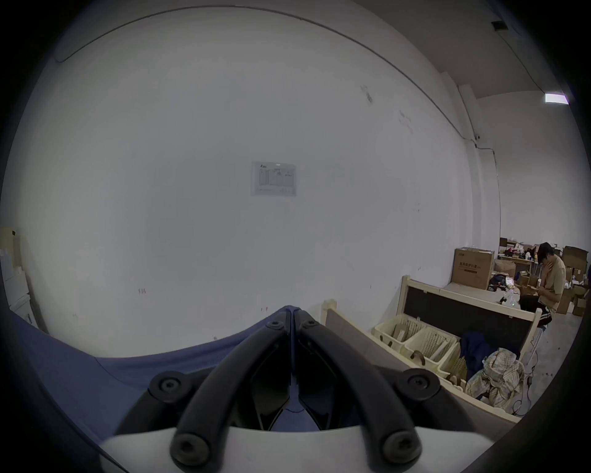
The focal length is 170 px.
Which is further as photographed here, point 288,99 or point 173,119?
point 288,99

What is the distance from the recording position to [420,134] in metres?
1.35

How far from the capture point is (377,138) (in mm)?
1071

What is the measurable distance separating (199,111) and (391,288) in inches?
67.18

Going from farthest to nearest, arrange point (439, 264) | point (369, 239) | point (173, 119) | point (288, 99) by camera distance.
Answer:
point (439, 264)
point (369, 239)
point (288, 99)
point (173, 119)

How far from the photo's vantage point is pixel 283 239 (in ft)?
2.78

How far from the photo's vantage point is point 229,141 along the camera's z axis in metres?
0.70

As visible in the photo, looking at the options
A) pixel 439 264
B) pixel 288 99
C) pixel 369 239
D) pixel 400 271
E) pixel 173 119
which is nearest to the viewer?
pixel 173 119

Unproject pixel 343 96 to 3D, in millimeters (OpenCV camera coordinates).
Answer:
(332, -980, 934)

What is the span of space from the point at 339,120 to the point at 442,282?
2.32 metres

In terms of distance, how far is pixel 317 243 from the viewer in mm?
921

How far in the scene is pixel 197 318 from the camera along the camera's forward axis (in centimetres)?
69.7

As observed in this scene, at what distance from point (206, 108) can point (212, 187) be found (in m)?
0.42

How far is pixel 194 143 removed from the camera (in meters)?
0.64

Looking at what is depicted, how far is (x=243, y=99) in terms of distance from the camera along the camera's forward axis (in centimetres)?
69.6

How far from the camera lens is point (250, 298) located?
31.45 inches

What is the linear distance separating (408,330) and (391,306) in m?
0.30

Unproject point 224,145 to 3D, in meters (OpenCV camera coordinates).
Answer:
(-0.328, -0.421, 0.695)

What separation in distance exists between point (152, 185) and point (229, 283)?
0.57 metres

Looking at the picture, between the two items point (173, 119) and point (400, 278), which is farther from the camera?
point (400, 278)

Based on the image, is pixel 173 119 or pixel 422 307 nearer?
pixel 173 119

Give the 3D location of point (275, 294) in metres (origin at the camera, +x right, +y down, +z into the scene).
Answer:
(-0.101, 0.290, 0.847)

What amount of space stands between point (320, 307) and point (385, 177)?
992mm
